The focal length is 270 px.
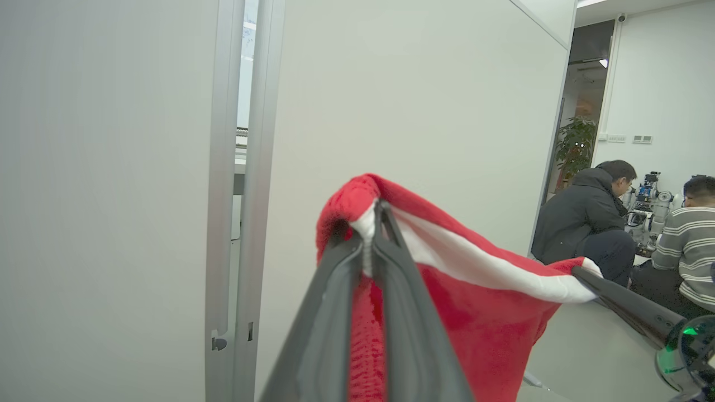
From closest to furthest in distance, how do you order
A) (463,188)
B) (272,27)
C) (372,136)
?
1. (272,27)
2. (372,136)
3. (463,188)

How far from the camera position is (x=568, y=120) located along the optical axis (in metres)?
3.791

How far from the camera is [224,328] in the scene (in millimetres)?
425

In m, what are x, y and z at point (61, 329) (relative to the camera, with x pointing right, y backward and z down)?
(-0.363, -0.310, 0.169)

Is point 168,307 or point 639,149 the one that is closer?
point 168,307

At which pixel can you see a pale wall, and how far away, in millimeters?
[418,84], 562 millimeters

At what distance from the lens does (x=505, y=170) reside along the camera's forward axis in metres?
0.798

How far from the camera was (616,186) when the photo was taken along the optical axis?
5.382 feet

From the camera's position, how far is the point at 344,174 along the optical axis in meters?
0.500

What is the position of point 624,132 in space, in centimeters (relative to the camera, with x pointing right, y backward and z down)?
(270.0, -263.7, -61.4)

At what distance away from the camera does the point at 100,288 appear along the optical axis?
32.8 cm

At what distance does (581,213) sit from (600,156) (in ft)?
5.883

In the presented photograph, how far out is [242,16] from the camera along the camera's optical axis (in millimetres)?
369

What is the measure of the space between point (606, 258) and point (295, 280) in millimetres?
1917

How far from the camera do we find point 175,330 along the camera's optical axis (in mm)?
384

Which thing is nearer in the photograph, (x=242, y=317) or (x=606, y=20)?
(x=242, y=317)

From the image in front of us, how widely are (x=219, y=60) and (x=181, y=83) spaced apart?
60 millimetres

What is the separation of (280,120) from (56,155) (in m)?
0.266

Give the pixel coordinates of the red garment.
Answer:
[486, 318]
